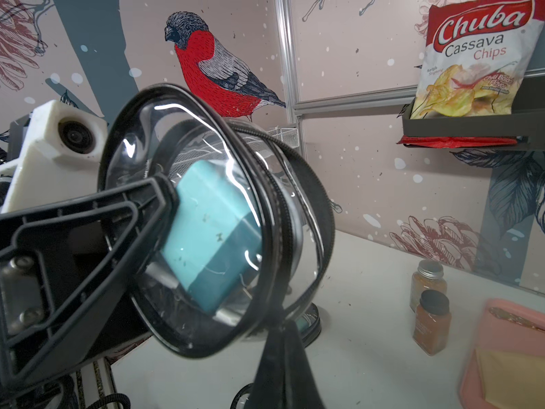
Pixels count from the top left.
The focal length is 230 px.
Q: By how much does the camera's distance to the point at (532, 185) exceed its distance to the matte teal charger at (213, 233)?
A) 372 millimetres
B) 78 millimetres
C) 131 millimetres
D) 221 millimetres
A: A
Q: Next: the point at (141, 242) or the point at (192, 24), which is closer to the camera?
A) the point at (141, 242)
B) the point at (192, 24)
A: A
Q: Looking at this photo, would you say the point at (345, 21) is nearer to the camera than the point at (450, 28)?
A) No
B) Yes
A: A
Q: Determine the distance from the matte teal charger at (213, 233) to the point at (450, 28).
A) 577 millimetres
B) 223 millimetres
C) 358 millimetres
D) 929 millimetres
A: A
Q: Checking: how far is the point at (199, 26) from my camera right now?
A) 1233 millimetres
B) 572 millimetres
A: B
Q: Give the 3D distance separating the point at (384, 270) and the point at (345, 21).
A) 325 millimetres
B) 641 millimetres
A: B
